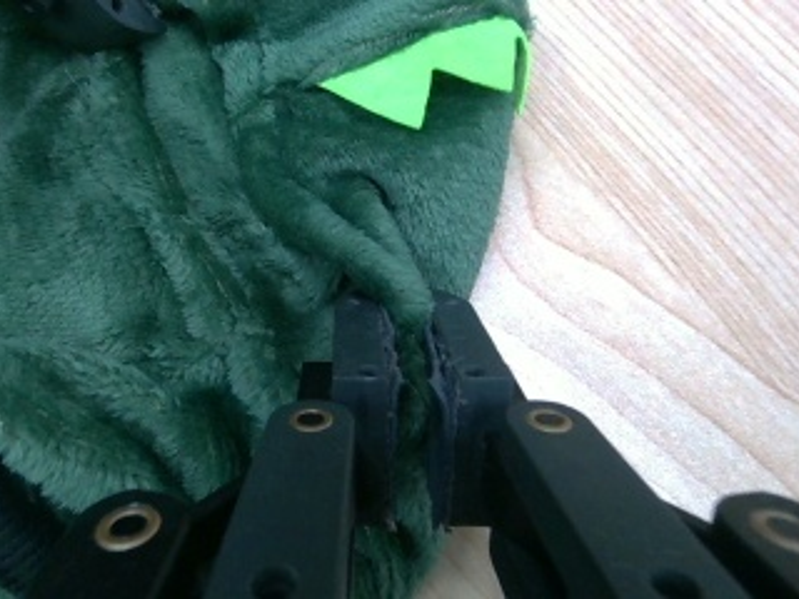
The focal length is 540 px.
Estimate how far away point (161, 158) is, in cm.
9.6
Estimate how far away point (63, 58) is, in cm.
10.1
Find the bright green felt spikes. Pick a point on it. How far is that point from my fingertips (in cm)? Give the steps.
Where the fingertips would meet: pixel (396, 330), depth ≈ 11.2 cm
Bright green felt spikes: pixel (465, 56), depth ≈ 9.1 cm
Forward = object depth - fingertip depth = 9.1 - 11.2 = -2.1 cm
Right of the fingertips ≈ 1.0 cm
Down from the fingertips ≈ -4.8 cm
Total distance = sqrt(forward^2 + right^2 + down^2) = sqrt((-2.1)^2 + 1.0^2 + (-4.8)^2) = 5.3 cm
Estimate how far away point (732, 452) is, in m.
0.10
